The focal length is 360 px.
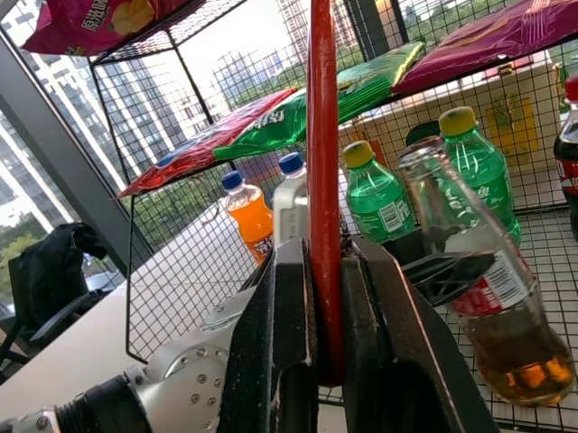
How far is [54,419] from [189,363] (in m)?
0.075

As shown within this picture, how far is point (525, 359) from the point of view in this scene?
0.230m

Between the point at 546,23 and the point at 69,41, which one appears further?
the point at 69,41

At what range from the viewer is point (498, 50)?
0.179m

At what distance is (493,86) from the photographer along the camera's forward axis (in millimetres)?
429

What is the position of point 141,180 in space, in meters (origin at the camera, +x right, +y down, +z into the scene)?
(-0.141, -0.033, 0.345)

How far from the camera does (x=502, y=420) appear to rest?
23.5cm

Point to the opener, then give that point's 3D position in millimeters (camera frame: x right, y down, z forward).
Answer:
(322, 180), at (8, -7, 76)

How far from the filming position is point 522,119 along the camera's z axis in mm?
424

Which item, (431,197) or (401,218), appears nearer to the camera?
(431,197)

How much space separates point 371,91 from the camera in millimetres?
223

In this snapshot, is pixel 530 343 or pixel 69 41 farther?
pixel 69 41

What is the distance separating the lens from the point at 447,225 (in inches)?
9.12

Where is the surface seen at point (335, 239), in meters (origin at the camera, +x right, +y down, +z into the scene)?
(0.010, 0.005, 0.075)

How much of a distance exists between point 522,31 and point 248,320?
0.211 meters

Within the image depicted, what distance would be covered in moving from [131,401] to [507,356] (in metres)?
0.235

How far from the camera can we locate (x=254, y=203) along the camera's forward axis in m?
0.477

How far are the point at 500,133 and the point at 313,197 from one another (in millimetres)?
459
